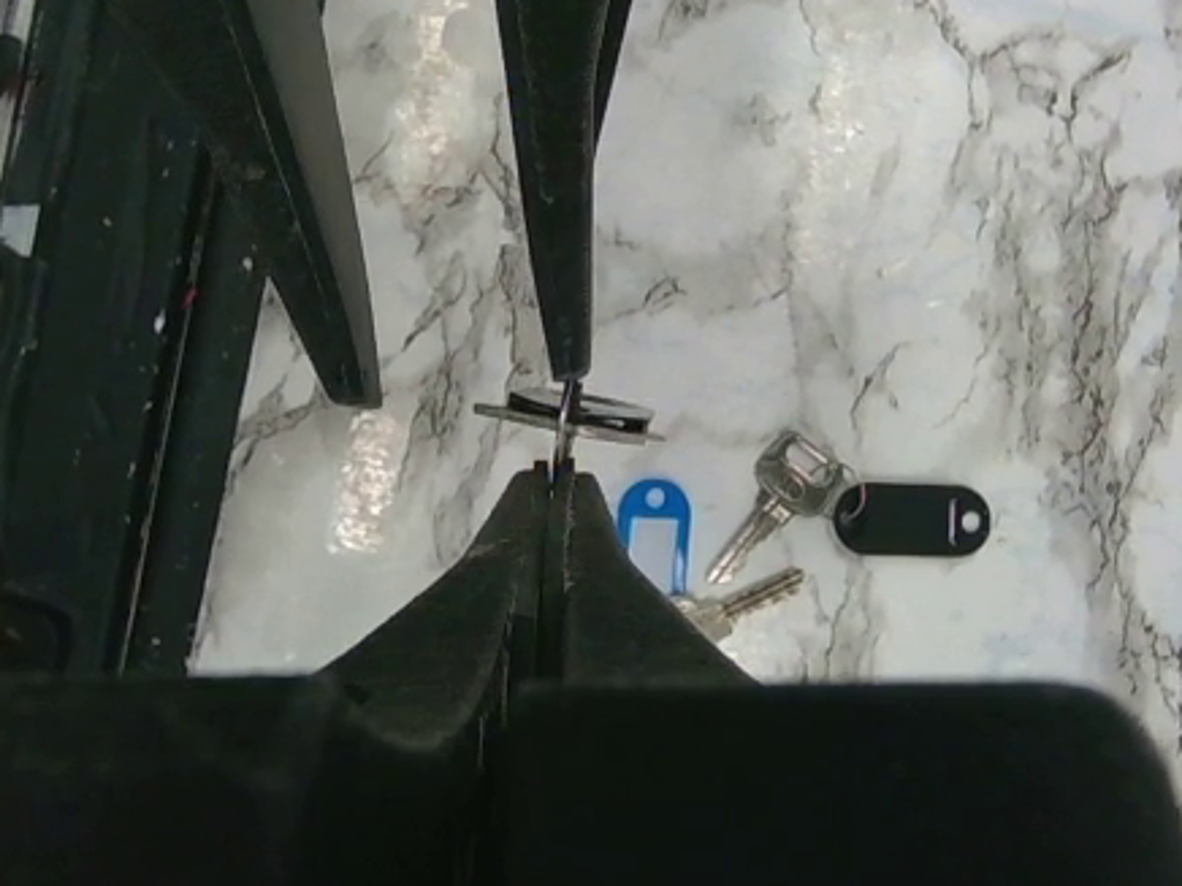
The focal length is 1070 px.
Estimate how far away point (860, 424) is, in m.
0.327
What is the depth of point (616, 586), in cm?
10.1
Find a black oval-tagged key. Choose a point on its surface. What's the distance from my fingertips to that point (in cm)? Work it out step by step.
Where the fingertips would meet: at (557, 499), depth ≈ 14.9 cm
Black oval-tagged key: at (879, 516), depth ≈ 32.2 cm
Forward = object depth − fingertip depth = 32.2 − 14.9 = 17.3 cm
Right of the fingertips ≈ 9.0 cm
Down from the fingertips ≈ 2.8 cm
Straight-line distance = √(forward² + right² + down²) = √(17.3² + 9.0² + 2.8²) = 19.7 cm
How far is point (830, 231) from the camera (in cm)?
32.8
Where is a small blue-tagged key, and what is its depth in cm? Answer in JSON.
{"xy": [657, 508], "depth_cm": 32.8}
